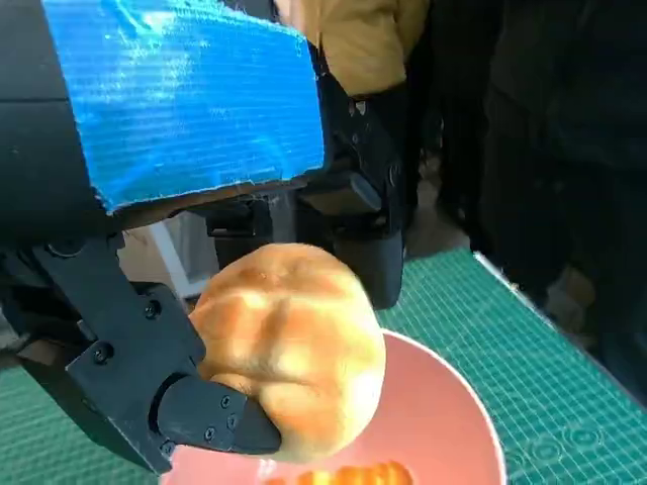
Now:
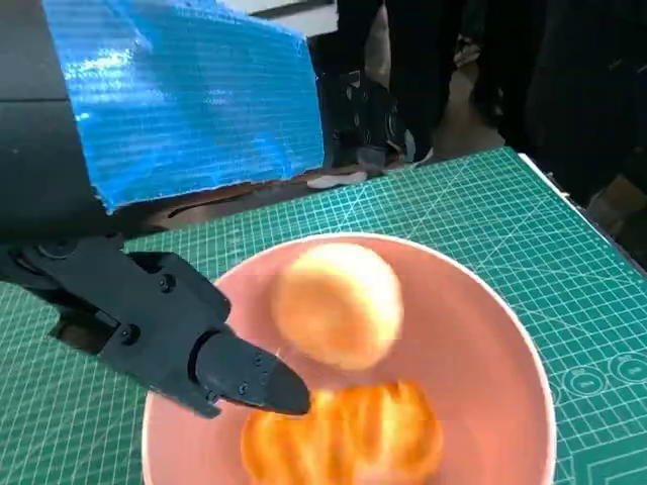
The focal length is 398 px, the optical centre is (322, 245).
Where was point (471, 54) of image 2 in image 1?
[433, 165]
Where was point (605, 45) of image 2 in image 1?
[530, 168]
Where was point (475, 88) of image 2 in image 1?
[440, 195]
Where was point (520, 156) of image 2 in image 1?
[475, 255]
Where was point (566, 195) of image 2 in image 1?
[514, 287]
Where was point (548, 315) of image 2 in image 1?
[508, 391]
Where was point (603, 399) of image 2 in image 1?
[560, 464]
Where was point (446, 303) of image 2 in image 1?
[416, 379]
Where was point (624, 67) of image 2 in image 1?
[547, 184]
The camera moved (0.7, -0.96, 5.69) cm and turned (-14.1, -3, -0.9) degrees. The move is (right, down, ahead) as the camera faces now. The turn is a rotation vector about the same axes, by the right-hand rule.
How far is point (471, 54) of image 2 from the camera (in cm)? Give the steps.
In image 1: (433, 165)
Lens distortion: small
Corrected for the turn = (433, 165) rotated by (14.1, 3, 0.9) degrees = (469, 55)
Disparity in x = 469 - 471 = -2 px, too small to triangulate
Depth by eye: about 189.6 cm
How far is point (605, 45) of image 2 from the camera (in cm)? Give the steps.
In image 1: (530, 168)
Lens distortion: small
Corrected for the turn = (530, 168) rotated by (14.1, 3, 0.9) degrees = (579, 59)
Disparity in x = 579 - 605 = -26 px
Pixels from centre = 579 - 322 = 257 px
Depth = (focal length * move right - pixels from centre * move ahead) / disparity = (398 * 0.7 - 257 * 5.69) / (-26) = (278.6 - 1462.33) / (-26) = -1183.73 / (-26) = 45.5 cm
